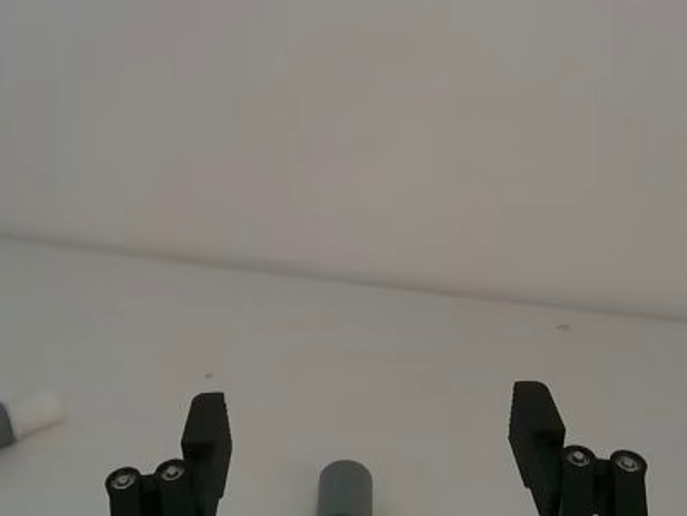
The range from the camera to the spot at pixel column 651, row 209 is 53.1 cm.
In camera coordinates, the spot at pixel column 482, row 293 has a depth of 58.9 cm.
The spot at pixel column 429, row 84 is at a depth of 51.6 cm.
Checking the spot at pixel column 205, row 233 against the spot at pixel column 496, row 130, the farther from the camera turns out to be the spot at pixel column 205, row 233.
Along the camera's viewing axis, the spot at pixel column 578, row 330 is 54.5 cm out.
